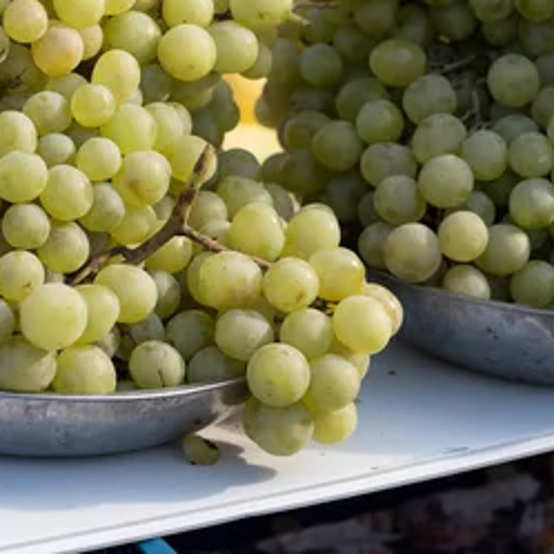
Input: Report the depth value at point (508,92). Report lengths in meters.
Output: 1.250 m from the camera.
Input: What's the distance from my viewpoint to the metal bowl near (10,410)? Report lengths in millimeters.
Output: Looks like 1151 mm.
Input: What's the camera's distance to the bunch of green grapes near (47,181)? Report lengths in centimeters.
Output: 115.8 cm or so.
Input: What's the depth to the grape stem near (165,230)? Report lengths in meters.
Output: Its depth is about 1.181 m.
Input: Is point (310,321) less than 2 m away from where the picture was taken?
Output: yes
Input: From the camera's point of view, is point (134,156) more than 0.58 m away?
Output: yes
